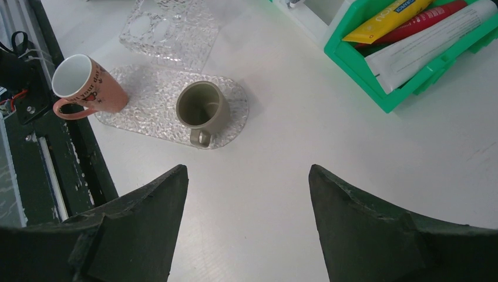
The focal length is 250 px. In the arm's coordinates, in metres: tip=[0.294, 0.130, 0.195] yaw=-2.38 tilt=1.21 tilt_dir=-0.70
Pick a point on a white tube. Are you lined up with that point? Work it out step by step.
White tube: at (394, 64)
Spot straight below the gripper: (288, 196)
Offset right in the picture ≈ 0.132 m
Offset up in the picture ≈ 0.139 m
Picture right, in the arm's axes = (cos(yaw), sin(yaw)) = (cos(-2.38), sin(-2.38)) = (-0.724, -0.690)
Picture up, in the arm's axes = (-sin(yaw), cos(yaw)) = (0.690, -0.724)
Move = offset right × picture right + offset up × picture up = 0.132 × (-0.724, -0.690) + 0.139 × (0.690, -0.724) = (0.000, -0.192) m
New position = tip + move = (0.294, 0.130) + (0.000, -0.192) = (0.294, -0.062) m
Length of the move = √(0.000² + (-0.192)²) = 0.192 m
Lined up (within 0.02 m)? 0.192 ≥ 0.02, so no
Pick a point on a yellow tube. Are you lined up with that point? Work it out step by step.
Yellow tube: at (388, 20)
Spot straight below the gripper: (288, 196)
Offset right in the picture ≈ 0.133 m
Offset up in the picture ≈ 0.195 m
Picture right, in the arm's axes = (cos(yaw), sin(yaw)) = (cos(-2.38), sin(-2.38)) = (-0.724, -0.690)
Picture up, in the arm's axes = (-sin(yaw), cos(yaw)) = (0.690, -0.724)
Move = offset right × picture right + offset up × picture up = 0.133 × (-0.724, -0.690) + 0.195 × (0.690, -0.724) = (0.038, -0.233) m
New position = tip + move = (0.294, 0.130) + (0.038, -0.233) = (0.332, -0.103) m
Length of the move = √(0.038² + (-0.233)²) = 0.236 m
Lined up (within 0.02 m)? 0.236 ≥ 0.02, so no
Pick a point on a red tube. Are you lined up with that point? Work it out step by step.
Red tube: at (434, 14)
Spot straight below the gripper: (288, 196)
Offset right in the picture ≈ 0.196 m
Offset up in the picture ≈ 0.215 m
Picture right, in the arm's axes = (cos(yaw), sin(yaw)) = (cos(-2.38), sin(-2.38)) = (-0.724, -0.690)
Picture up, in the arm's axes = (-sin(yaw), cos(yaw)) = (0.690, -0.724)
Move = offset right × picture right + offset up × picture up = 0.196 × (-0.724, -0.690) + 0.215 × (0.690, -0.724) = (0.006, -0.291) m
New position = tip + move = (0.294, 0.130) + (0.006, -0.291) = (0.300, -0.161) m
Length of the move = √(0.006² + (-0.291)²) = 0.291 m
Lined up (within 0.02 m)? 0.291 ≥ 0.02, so no
